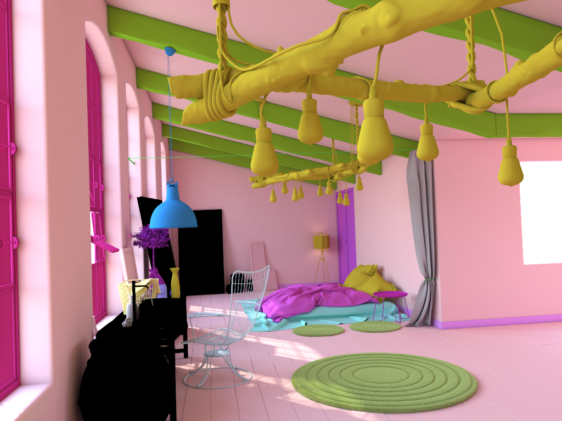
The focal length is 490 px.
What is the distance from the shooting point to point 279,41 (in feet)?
17.1

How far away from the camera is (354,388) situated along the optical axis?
15.6 ft

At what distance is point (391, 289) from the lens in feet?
29.6

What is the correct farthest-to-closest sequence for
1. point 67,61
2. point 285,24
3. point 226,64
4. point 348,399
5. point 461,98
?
1. point 285,24
2. point 348,399
3. point 67,61
4. point 461,98
5. point 226,64

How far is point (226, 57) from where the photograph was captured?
1.81 meters

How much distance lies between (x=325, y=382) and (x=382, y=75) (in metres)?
3.40

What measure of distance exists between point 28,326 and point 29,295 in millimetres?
199

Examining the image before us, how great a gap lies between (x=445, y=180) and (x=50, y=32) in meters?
5.95

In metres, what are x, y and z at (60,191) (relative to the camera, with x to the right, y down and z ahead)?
(-1.54, -0.18, 3.41)

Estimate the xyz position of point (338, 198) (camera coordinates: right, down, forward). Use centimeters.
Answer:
(91, -28, 767)

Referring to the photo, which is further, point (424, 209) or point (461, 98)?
point (424, 209)

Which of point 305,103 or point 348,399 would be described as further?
point 348,399

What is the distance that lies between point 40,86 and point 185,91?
5.96 feet

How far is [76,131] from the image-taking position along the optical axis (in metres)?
3.87

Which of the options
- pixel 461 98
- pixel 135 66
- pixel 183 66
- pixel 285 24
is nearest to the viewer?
pixel 461 98

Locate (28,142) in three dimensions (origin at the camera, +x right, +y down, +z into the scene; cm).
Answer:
(-163, -48, 315)

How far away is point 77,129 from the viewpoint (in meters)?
3.91

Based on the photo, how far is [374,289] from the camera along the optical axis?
358 inches

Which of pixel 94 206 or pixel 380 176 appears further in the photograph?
pixel 380 176

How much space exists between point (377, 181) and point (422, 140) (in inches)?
314

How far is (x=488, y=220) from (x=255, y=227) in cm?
679

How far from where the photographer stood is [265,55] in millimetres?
5483

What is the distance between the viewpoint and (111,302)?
18.6ft
